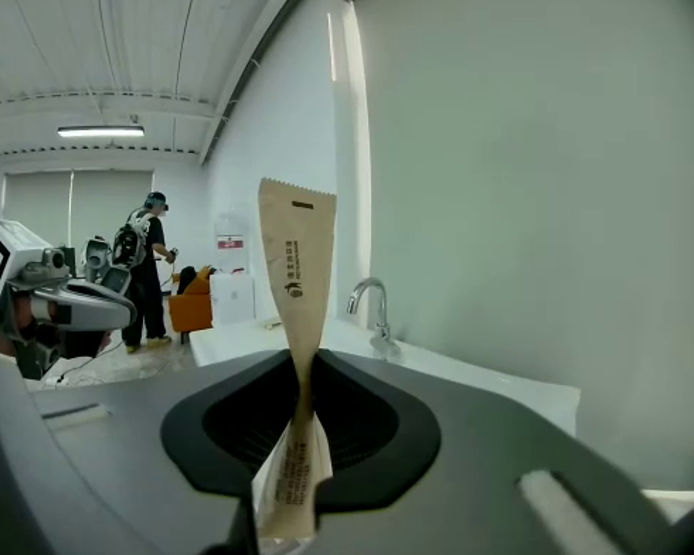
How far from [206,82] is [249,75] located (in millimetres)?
606

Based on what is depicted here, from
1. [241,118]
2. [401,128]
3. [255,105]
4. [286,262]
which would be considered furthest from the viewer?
[241,118]

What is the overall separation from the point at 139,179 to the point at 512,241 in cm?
493.5

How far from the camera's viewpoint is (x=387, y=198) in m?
0.778

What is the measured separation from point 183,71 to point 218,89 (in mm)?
469

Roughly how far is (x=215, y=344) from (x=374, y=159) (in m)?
0.912

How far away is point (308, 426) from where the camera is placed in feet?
0.348

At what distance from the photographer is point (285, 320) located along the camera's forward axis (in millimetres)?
100

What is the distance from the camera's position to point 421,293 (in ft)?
2.405

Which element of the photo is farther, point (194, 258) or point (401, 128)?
point (194, 258)

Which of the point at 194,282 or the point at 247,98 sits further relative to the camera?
the point at 194,282

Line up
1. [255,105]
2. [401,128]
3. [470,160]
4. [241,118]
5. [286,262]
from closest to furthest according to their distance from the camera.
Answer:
1. [286,262]
2. [470,160]
3. [401,128]
4. [255,105]
5. [241,118]

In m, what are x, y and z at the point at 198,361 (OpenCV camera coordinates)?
(-0.422, 0.263, 0.528)

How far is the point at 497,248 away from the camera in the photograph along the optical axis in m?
0.536

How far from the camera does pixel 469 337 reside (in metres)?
0.624

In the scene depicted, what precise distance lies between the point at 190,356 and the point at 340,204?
6.695 feet

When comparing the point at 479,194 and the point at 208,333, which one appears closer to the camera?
the point at 479,194

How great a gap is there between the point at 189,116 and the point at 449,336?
10.327 ft

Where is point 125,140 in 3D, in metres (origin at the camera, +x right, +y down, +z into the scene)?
(-3.552, -2.138, 1.911)

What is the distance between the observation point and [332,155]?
735 mm

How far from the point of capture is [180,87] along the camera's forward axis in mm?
1303

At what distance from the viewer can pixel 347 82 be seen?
2.304 ft

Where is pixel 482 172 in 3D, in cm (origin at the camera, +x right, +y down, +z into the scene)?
(39.2, -28.2, 52.3)
